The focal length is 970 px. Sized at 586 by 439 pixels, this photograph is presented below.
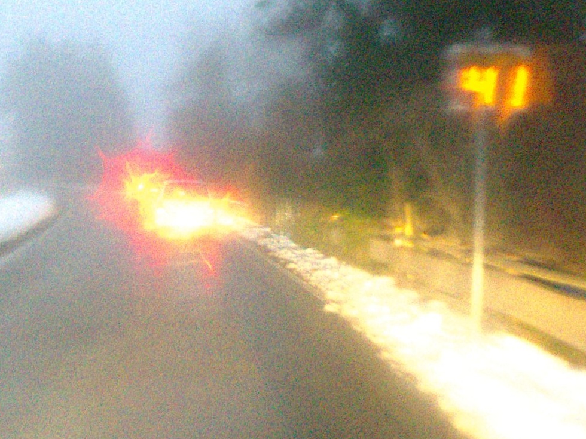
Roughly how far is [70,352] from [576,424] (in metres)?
4.46

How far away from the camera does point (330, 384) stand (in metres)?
7.43

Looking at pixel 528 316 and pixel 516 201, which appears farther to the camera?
pixel 516 201

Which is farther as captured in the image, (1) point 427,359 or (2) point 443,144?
(2) point 443,144

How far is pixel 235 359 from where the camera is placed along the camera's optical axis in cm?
830

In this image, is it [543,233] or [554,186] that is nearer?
[554,186]

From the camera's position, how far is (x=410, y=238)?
13306mm

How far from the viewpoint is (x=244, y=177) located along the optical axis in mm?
32994

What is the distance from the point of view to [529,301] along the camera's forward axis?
8882mm

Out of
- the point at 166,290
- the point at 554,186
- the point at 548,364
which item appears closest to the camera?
the point at 548,364

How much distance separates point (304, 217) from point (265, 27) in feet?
19.7

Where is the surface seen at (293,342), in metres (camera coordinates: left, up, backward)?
(0.00, -1.12, -9.31)

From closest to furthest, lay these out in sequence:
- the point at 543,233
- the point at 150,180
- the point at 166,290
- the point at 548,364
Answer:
1. the point at 548,364
2. the point at 543,233
3. the point at 166,290
4. the point at 150,180

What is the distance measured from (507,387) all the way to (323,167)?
520 inches

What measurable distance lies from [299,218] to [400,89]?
11.1 m

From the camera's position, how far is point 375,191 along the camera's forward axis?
1561 cm

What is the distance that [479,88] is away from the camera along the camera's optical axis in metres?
8.41

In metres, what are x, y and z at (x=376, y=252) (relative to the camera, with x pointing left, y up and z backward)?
(-1.33, -0.51, -15.50)

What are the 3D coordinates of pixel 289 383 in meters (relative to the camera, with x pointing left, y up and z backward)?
(0.03, -1.19, -7.43)

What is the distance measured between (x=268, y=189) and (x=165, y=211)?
5.06m

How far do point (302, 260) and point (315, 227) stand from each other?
3.33m

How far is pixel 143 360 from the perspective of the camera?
827cm

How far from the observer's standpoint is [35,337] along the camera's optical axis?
9180 mm
